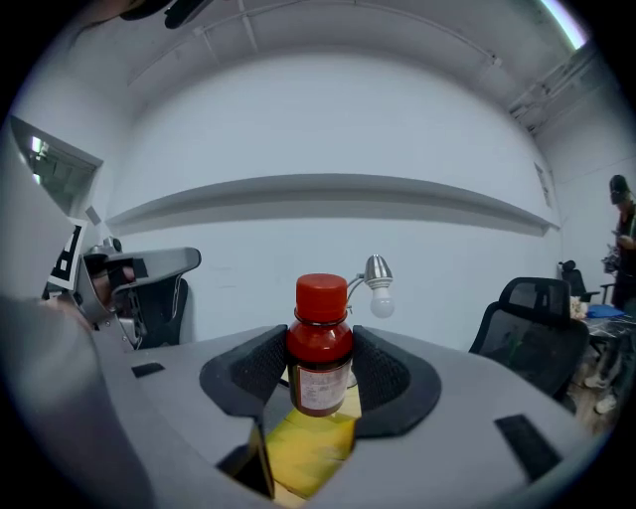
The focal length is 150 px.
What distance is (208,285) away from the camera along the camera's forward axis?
0.76 m

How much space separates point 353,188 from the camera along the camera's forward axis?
74.6cm

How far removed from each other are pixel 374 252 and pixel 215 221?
36.33 inches

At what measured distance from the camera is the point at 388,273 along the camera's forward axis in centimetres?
28.7

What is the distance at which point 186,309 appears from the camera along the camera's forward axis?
0.75 metres

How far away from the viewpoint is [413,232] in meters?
0.75

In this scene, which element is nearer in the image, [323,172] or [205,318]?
[323,172]

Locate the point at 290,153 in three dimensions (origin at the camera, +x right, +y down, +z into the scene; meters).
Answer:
(-0.136, -0.461, 0.621)

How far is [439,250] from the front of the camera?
0.74m

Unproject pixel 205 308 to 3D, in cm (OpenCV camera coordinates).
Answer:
(-69.5, 34.3, 75.0)

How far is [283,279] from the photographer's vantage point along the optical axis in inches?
29.48

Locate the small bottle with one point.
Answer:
(321, 342)

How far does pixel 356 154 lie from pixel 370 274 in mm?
596

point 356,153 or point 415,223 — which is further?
point 415,223

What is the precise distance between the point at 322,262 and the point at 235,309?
0.56 m

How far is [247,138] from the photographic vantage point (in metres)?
0.64

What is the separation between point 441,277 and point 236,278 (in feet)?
3.84
